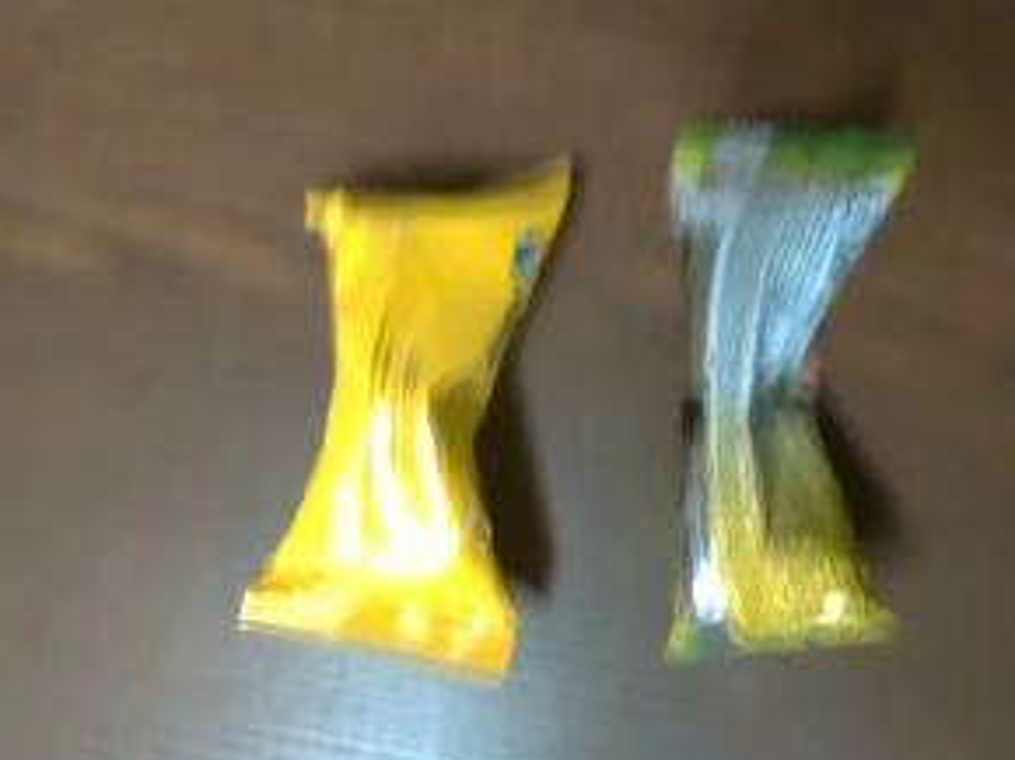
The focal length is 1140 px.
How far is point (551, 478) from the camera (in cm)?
28.6
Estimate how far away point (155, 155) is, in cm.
28.9
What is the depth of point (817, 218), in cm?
23.7
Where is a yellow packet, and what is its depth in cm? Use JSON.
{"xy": [376, 579], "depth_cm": 26.1}
